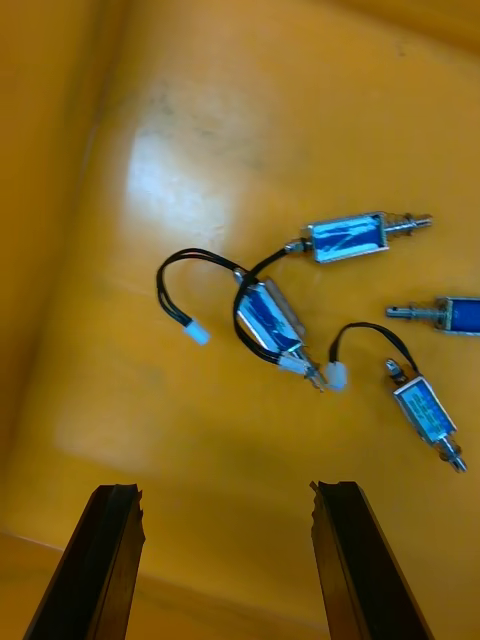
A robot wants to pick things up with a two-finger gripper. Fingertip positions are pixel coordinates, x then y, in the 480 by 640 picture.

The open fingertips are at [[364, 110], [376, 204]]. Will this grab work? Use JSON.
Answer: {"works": false, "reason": "misses"}

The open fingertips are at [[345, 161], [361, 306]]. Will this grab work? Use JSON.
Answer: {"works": true}

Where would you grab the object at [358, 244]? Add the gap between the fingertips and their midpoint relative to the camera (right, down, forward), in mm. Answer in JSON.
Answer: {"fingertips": [[349, 187], [366, 279]], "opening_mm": 39, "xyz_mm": [53, -32, 164]}

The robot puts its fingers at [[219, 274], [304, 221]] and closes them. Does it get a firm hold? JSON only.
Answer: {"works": false, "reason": "slips"}

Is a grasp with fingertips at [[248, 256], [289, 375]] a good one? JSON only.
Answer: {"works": false, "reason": "slips"}

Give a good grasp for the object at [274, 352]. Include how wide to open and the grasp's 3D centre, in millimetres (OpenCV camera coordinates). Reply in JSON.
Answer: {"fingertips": [[237, 356], [318, 304]], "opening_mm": 41, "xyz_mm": [20, 9, 169]}

